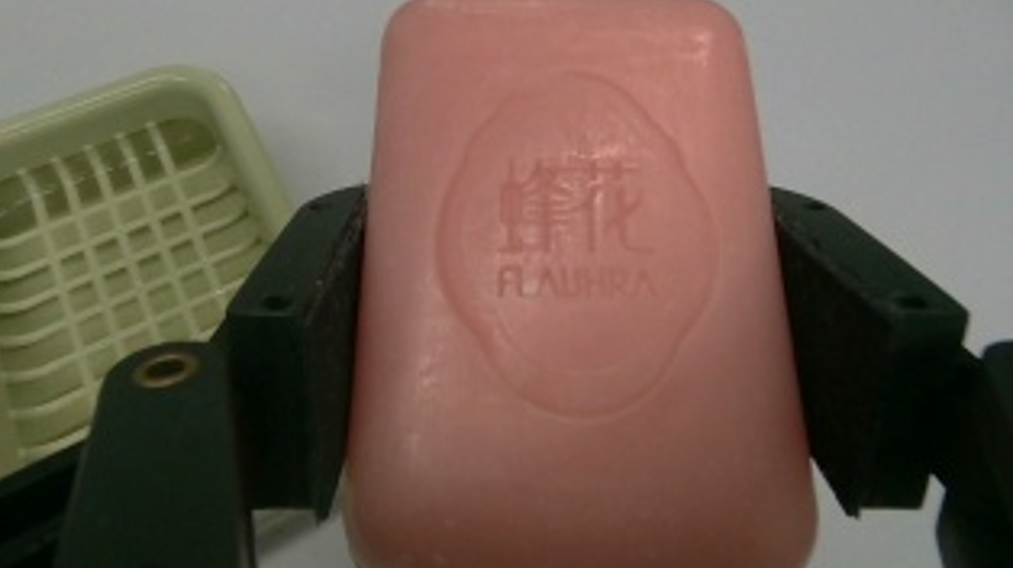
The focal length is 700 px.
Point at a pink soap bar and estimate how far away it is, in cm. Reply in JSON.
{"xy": [582, 440], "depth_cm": 7.4}
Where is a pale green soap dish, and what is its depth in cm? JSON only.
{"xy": [98, 211], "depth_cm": 19.2}
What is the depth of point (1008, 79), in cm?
25.6
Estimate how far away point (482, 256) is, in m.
0.081
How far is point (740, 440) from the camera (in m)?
0.075
